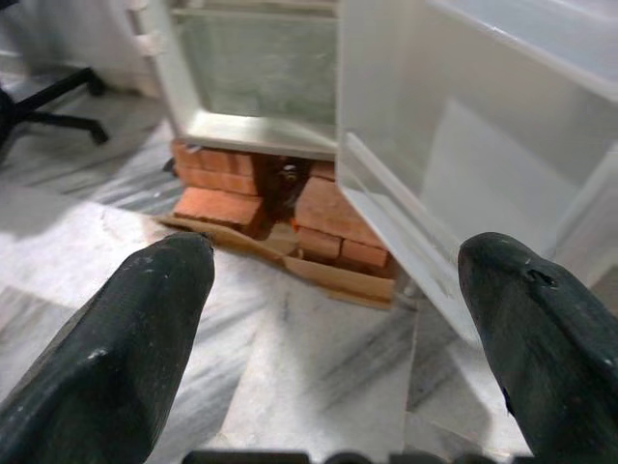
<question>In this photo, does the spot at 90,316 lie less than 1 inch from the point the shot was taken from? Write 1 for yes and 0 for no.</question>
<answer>0</answer>
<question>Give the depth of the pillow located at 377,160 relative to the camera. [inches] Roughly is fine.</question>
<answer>Not found</answer>
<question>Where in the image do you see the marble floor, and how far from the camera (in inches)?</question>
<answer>319,357, 31 inches</answer>
